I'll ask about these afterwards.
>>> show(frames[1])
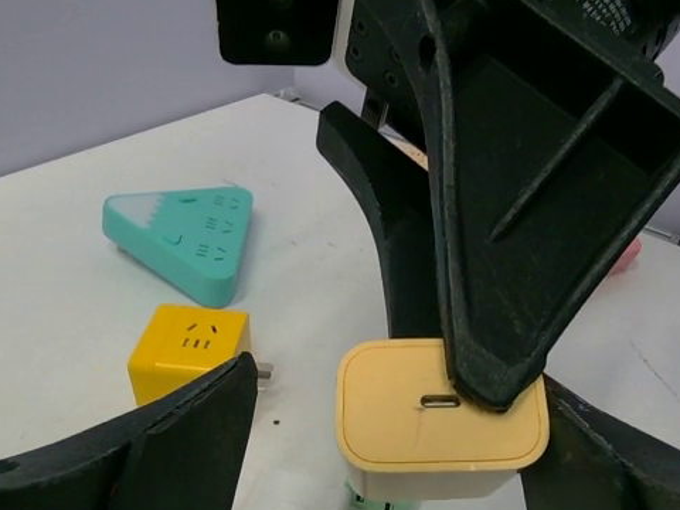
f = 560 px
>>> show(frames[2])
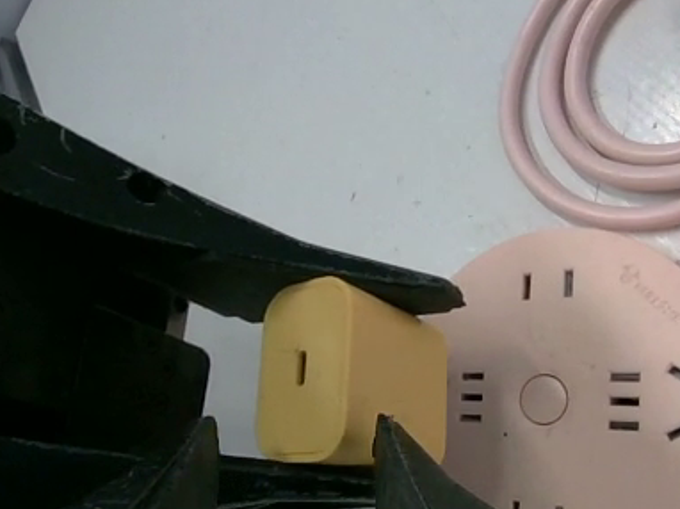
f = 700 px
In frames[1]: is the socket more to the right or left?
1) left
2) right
1) left

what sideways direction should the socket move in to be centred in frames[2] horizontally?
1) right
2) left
2) left

